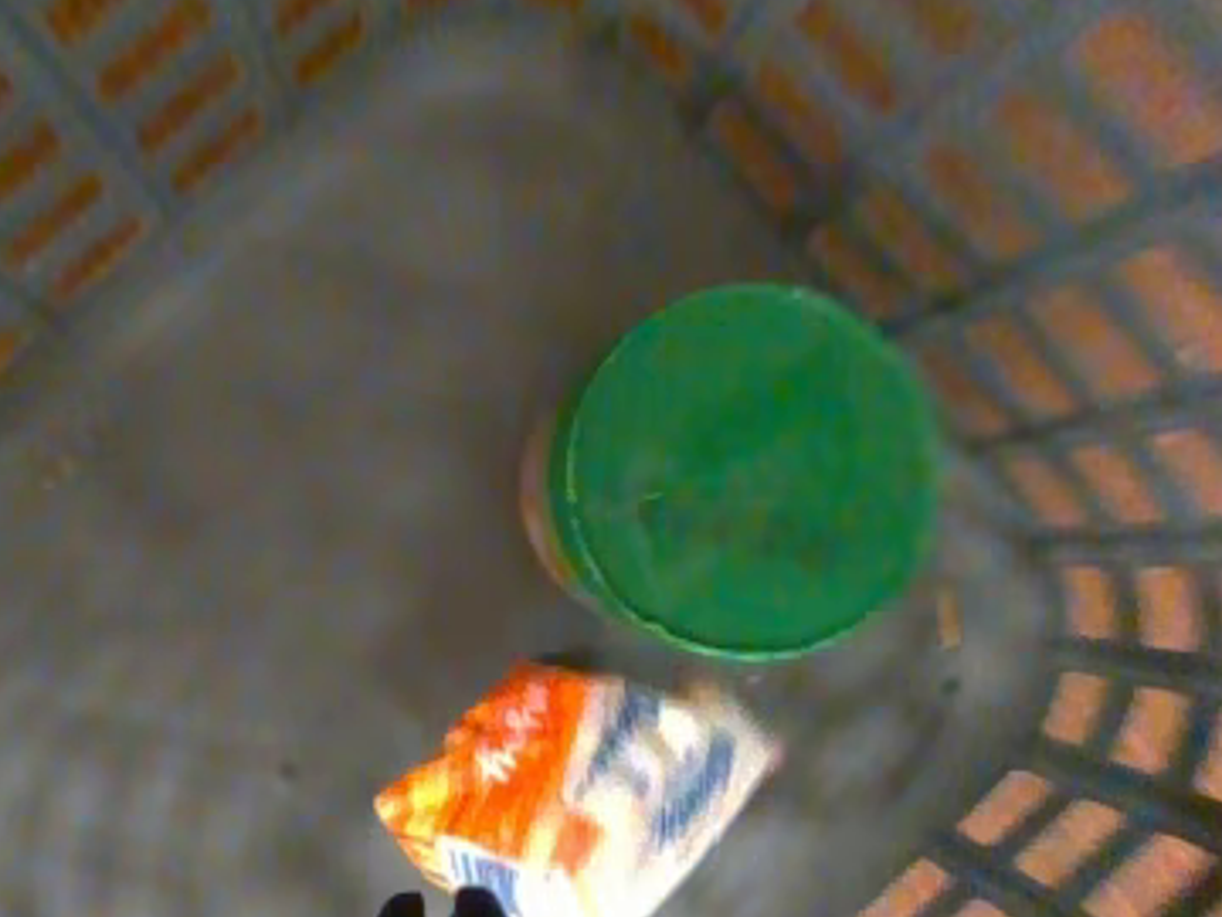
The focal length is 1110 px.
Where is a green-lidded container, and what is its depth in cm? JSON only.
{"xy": [731, 470], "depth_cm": 18.7}
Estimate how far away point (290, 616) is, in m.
0.275
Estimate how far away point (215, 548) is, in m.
0.274
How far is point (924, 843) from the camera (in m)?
0.261
